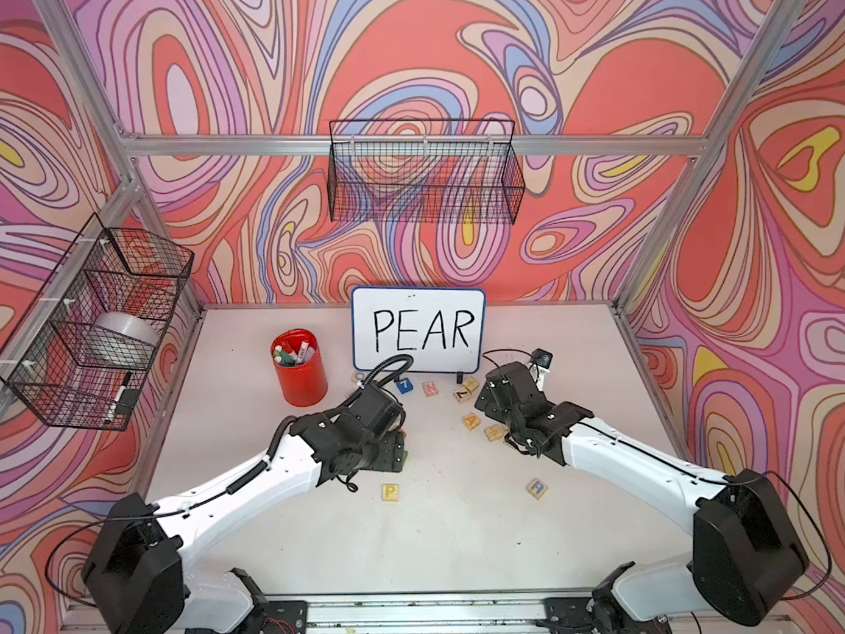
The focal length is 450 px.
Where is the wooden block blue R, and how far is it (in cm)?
(537, 487), 89.4 cm
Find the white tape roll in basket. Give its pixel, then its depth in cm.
(117, 338), 70.6 cm
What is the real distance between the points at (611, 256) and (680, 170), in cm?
24.6
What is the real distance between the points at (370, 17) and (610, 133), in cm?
53.1
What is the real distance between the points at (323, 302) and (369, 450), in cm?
68.1
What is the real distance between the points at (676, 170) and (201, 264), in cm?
114.3
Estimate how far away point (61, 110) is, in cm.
77.6
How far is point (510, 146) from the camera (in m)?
0.891
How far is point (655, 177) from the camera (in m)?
0.987
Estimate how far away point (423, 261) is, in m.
1.165
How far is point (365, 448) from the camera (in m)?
0.650
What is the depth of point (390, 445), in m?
0.726
